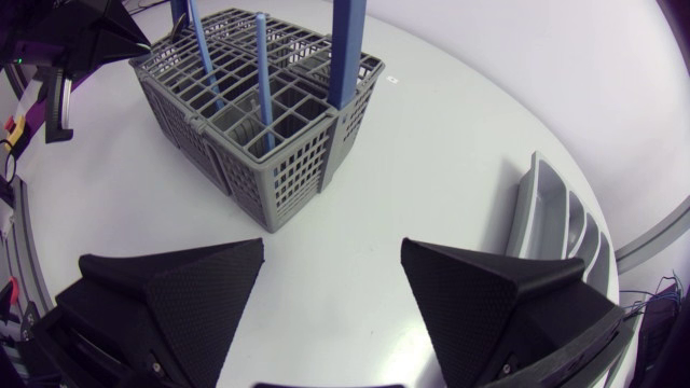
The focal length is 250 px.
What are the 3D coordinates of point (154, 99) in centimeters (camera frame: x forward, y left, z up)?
(17.3, 16.7, 7.6)

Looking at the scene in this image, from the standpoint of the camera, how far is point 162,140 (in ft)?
0.84

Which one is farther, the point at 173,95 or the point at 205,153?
the point at 205,153

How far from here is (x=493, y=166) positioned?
321 mm

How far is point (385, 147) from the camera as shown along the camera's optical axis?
0.30 m

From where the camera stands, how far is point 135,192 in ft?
0.70

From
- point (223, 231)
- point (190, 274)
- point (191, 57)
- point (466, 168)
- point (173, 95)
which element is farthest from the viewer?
point (466, 168)

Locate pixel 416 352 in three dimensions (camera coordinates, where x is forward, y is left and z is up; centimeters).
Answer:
(18.0, -7.7, -16.2)

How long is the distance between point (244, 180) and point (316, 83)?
0.08m

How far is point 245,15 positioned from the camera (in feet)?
0.74

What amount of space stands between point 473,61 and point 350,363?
658 mm

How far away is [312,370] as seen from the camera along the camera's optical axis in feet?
0.54

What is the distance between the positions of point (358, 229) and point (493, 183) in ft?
0.72

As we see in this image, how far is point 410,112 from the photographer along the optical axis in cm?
34.7

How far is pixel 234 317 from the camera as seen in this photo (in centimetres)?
7.0

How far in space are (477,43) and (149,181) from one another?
694 mm

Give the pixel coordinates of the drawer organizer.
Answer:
(561, 231)

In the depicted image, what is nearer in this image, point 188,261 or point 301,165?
point 188,261
